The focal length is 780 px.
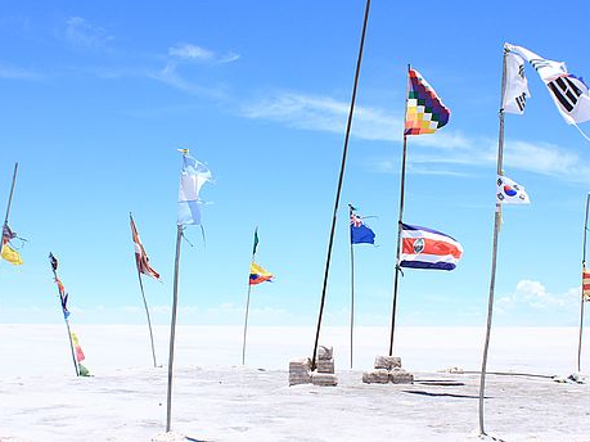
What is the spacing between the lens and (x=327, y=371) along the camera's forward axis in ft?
54.0

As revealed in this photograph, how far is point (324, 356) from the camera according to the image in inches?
652

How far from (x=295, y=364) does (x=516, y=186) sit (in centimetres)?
815

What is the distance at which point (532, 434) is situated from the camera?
9.01m

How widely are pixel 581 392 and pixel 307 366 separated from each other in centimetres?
560

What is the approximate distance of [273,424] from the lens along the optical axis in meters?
9.99

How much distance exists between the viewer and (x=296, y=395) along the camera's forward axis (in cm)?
1394

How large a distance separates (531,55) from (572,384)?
10557 mm

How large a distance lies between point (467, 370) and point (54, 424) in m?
14.4

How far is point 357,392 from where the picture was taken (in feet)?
48.5

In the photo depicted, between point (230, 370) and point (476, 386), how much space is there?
6062mm

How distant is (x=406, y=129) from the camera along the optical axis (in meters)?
17.5

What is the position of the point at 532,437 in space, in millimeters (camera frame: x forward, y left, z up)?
(8729, -2726, -2486)

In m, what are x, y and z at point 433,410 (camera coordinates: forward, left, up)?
(12.05, -2.19, -2.99)

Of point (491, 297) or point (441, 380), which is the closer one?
point (491, 297)

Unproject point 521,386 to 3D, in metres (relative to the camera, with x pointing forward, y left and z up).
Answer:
(16.85, -4.98, -3.64)

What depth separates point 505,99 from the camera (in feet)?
31.4

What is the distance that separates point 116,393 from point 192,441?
17.0 ft

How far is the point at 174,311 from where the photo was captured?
918 cm
